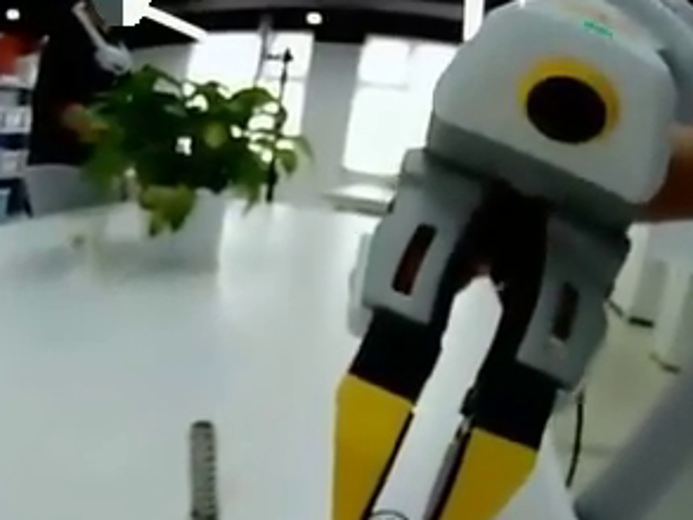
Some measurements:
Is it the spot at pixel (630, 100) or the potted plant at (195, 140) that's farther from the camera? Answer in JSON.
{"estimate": "potted plant at (195, 140)"}
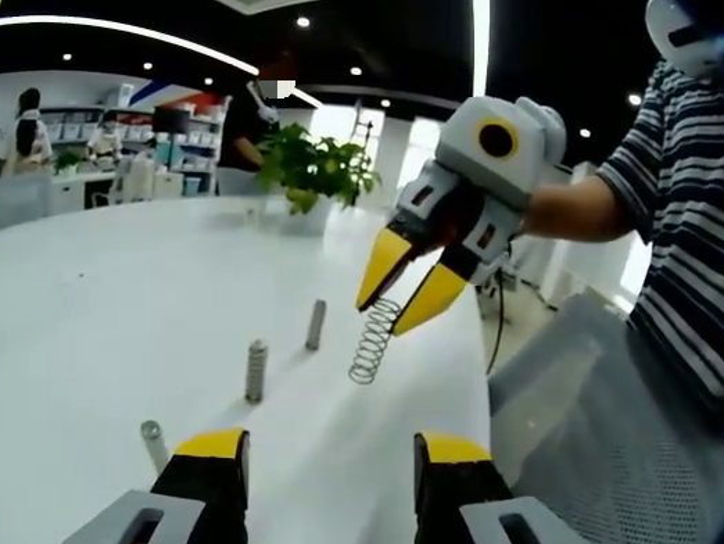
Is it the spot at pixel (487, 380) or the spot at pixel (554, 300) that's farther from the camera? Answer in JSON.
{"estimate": "spot at pixel (554, 300)"}
